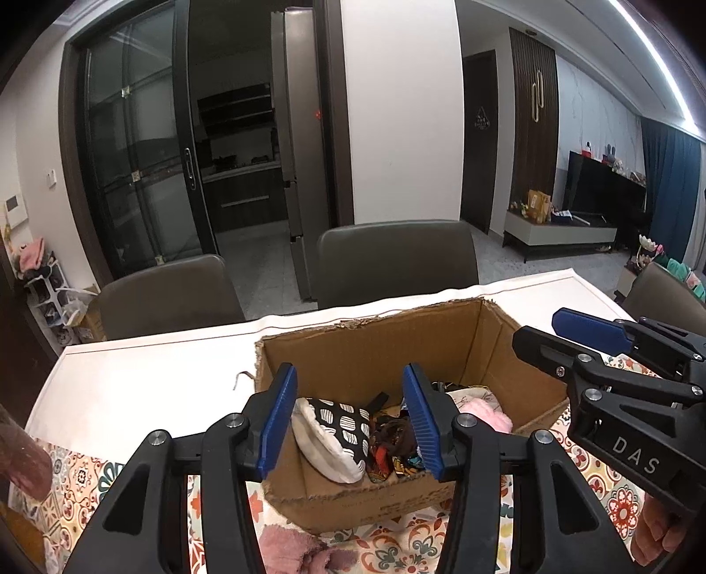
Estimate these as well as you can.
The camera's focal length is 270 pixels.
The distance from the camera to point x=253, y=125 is 261.8cm.
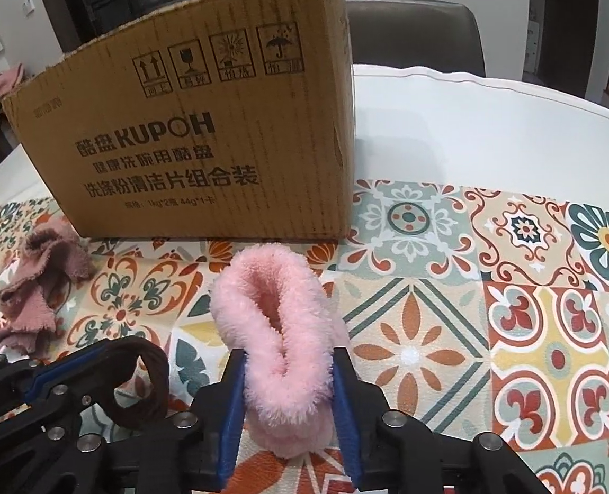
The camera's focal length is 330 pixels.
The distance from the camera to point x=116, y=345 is 12.7cm.
